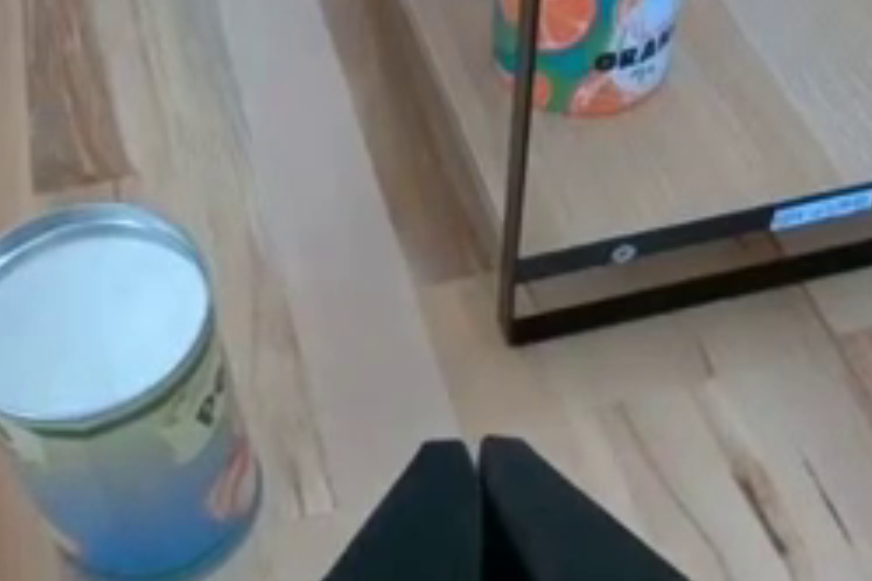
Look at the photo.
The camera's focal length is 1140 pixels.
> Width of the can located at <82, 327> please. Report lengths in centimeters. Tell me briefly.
Measured across, the can located at <82, 327> comes to 5.7 centimeters.
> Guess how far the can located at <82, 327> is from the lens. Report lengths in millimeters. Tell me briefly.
The can located at <82, 327> appears at a camera distance of 285 millimeters.
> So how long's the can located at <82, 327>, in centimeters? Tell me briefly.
Lengthwise, the can located at <82, 327> comes in at around 11.3 centimeters.
